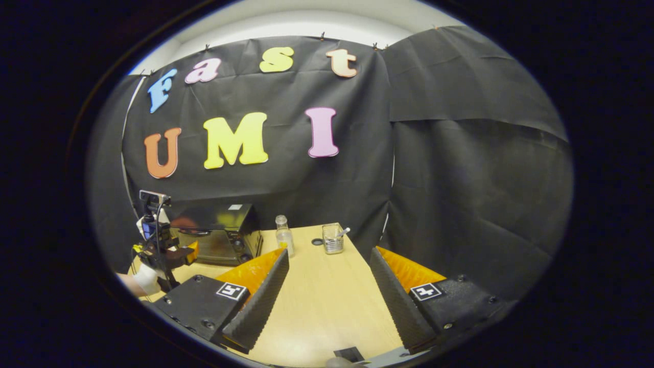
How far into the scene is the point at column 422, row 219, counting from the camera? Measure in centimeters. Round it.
It's roughly 72 cm from the lens.
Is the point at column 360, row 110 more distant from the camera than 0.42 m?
Yes
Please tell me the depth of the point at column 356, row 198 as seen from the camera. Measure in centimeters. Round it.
Close to 92 cm.
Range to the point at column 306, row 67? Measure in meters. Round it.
About 0.68 m from the camera.
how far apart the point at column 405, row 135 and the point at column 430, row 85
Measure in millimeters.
Close to 364 mm.
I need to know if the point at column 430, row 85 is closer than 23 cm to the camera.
No
